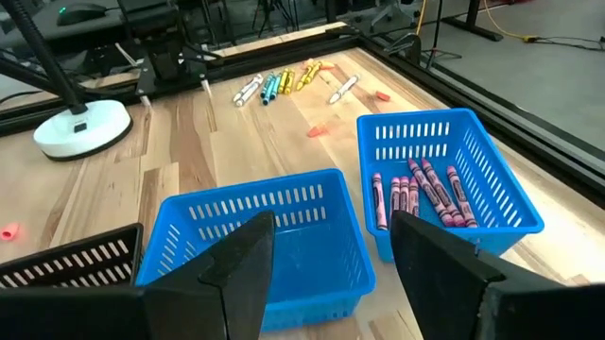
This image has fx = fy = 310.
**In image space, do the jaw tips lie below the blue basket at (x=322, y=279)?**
No.

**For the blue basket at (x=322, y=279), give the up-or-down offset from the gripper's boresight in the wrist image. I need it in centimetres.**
Down by 11.3 cm.

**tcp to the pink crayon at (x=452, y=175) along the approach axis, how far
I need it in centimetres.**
18.9 cm.

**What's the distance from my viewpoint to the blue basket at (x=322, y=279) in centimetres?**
24.6 cm.

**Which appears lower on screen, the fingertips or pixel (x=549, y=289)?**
Pixel (x=549, y=289).

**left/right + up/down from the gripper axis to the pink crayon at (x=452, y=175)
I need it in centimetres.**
Right by 13.3 cm / down by 5.7 cm.

